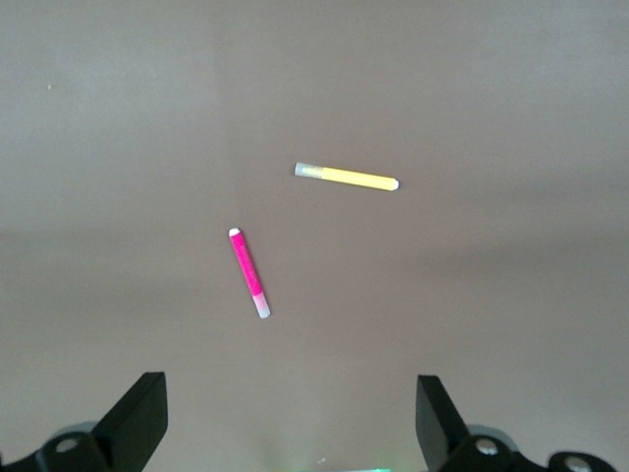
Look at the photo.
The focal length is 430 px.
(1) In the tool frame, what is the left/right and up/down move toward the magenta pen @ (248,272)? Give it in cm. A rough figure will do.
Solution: left: 9 and down: 5
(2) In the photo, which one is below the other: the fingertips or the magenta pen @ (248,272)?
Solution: The fingertips
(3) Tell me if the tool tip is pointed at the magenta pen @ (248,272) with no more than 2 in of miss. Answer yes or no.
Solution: No
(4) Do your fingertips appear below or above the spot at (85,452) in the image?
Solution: Above
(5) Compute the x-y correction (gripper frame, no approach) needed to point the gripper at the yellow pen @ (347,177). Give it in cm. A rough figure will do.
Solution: right: 4 and up: 8
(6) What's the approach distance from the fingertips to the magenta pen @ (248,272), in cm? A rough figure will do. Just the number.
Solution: 42
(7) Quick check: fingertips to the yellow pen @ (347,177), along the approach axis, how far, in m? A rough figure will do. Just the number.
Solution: 0.39
